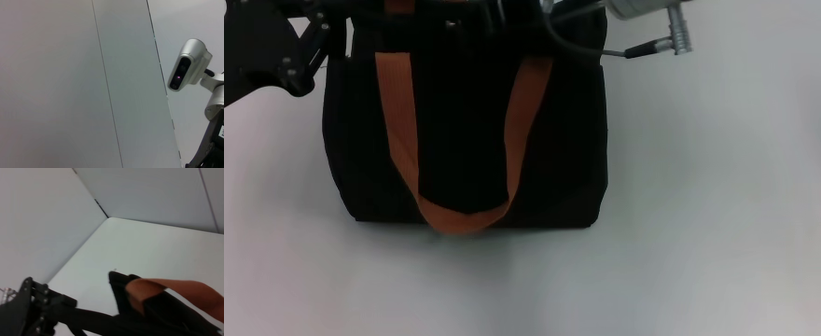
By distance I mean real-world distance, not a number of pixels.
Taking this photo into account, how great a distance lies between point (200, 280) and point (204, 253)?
0.069m

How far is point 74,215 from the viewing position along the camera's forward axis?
0.704 meters

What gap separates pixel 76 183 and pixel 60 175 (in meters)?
0.060

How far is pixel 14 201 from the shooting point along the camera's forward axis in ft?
1.859

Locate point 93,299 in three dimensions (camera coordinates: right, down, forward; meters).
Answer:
(-0.055, 0.120, 0.547)

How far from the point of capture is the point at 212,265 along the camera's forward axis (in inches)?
16.77

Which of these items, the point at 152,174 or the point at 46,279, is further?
the point at 46,279

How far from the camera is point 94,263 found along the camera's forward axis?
64.1cm

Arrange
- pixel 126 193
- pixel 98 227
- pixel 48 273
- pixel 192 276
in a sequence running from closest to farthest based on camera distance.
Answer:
pixel 192 276
pixel 126 193
pixel 48 273
pixel 98 227

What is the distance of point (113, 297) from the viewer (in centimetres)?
51.0

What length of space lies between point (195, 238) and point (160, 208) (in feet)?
0.387

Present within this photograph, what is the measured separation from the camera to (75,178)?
0.669 m

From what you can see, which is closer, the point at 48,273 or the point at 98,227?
the point at 48,273

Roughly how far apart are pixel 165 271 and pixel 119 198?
276 millimetres

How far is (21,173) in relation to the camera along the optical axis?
56.0 centimetres

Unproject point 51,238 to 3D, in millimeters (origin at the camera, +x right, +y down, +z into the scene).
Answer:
(-198, -46, 669)

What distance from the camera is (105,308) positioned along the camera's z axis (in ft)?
1.642

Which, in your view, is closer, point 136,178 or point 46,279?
point 136,178

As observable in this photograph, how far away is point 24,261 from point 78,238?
19.4 centimetres

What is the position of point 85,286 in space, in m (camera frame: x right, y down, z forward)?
(-0.081, 0.094, 0.597)

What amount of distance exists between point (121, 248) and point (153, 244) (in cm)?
10.3

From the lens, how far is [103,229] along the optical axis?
752 millimetres

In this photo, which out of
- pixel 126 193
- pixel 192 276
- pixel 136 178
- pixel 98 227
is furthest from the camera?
pixel 98 227
